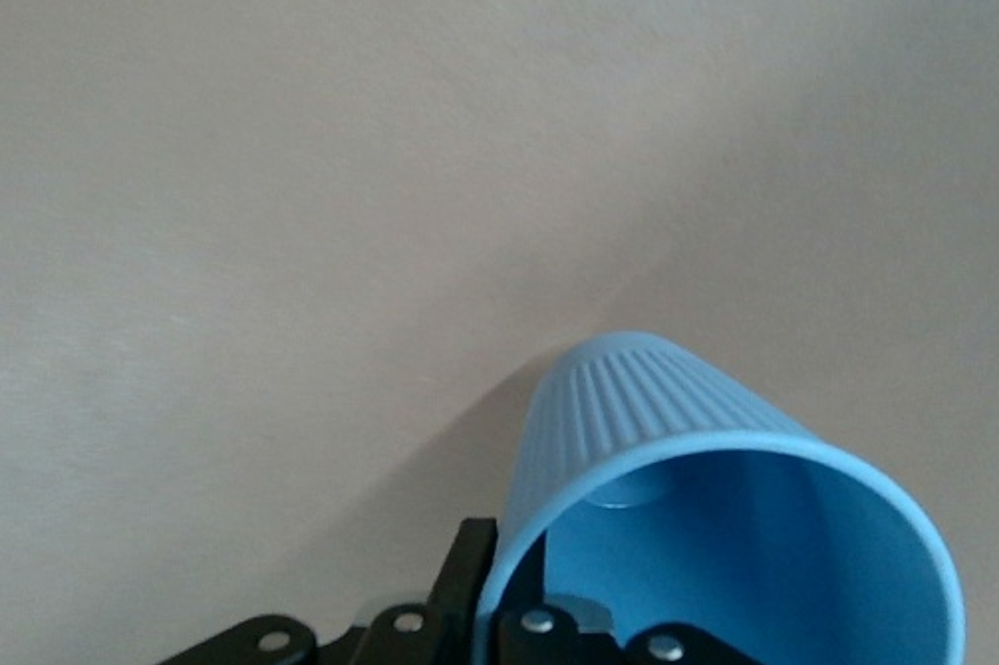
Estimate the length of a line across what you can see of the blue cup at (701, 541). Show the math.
True span ≈ 7.3 cm
Edges: (502, 537), (944, 547)
Apparent span = sqrt((944 - 502)^2 + (547 - 537)^2) = 442 px
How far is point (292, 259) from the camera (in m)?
0.247
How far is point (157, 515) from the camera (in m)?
0.253
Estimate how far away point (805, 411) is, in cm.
27.4
